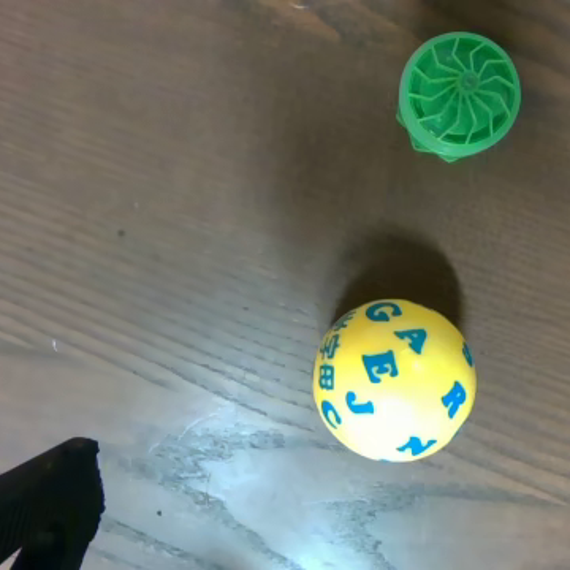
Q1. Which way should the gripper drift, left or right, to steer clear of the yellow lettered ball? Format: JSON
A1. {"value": "left"}

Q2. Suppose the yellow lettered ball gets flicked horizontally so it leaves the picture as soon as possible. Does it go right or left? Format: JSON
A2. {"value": "right"}

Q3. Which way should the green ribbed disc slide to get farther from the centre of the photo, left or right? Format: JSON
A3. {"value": "right"}

